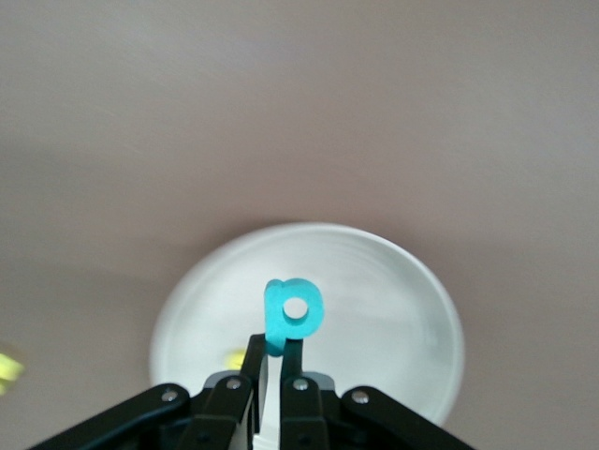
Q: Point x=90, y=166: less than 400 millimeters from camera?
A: yes
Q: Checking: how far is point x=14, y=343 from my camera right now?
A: 241 millimeters
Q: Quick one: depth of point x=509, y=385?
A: 277 millimeters
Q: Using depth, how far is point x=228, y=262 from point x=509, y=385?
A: 235 millimeters
